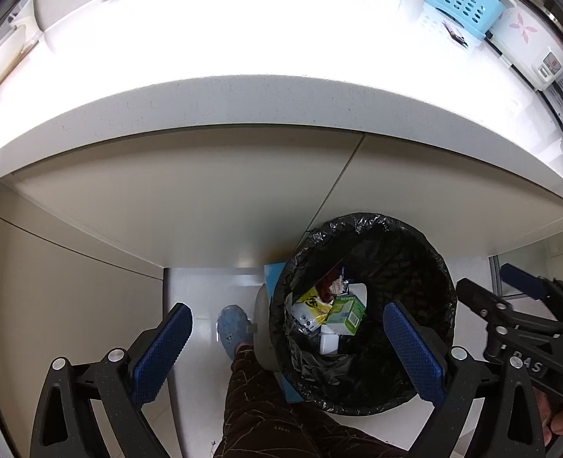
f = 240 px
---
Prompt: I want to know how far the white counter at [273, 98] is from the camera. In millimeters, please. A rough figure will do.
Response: around 114 mm

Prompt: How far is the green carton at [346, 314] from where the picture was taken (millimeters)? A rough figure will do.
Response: around 447 mm

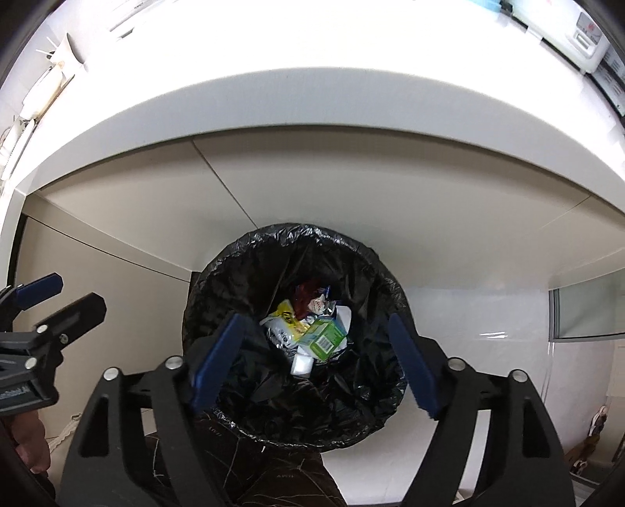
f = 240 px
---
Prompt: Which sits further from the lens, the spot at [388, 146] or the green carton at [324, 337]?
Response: the green carton at [324, 337]

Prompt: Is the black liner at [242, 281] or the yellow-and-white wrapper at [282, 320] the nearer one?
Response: the black liner

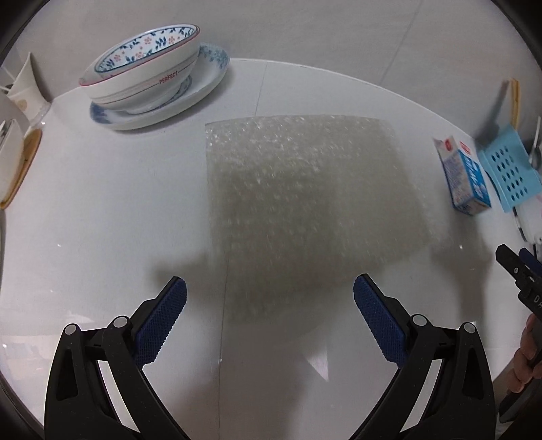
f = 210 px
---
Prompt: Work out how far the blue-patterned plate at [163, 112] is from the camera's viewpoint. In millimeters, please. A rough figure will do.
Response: around 172 mm

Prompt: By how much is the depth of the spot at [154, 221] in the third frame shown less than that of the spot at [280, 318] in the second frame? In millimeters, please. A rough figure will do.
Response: 308 mm

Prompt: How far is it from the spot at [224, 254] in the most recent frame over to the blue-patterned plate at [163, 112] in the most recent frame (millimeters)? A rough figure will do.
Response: around 157 mm

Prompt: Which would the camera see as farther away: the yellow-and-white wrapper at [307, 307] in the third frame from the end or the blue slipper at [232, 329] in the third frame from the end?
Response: the blue slipper

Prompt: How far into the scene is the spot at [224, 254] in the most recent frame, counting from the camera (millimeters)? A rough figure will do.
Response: around 160 mm

